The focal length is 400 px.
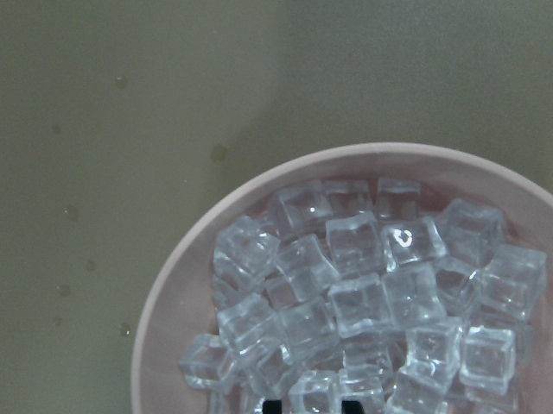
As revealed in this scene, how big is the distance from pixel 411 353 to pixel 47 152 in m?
0.23

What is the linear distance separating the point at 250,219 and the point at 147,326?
68mm

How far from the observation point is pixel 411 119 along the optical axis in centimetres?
22.8

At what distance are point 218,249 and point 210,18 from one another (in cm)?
13.2

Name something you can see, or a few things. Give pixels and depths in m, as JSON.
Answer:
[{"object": "ice", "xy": [362, 292], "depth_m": 0.191}]

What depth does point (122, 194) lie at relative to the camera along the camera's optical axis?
0.24m

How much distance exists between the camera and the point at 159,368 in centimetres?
18.5

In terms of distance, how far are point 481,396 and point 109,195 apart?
228mm

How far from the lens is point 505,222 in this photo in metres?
0.19

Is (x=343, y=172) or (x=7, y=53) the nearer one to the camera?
(x=343, y=172)

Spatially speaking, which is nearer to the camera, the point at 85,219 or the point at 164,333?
the point at 164,333

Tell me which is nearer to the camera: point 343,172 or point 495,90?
point 343,172

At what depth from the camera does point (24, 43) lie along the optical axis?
0.766 ft

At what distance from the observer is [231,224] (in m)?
0.20

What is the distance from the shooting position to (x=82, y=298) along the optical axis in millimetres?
250

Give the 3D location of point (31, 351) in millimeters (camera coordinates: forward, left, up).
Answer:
(255, 158, -94)

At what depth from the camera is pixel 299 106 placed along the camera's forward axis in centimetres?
23.0

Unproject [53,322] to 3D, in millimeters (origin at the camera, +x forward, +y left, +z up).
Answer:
(253, 142, -74)
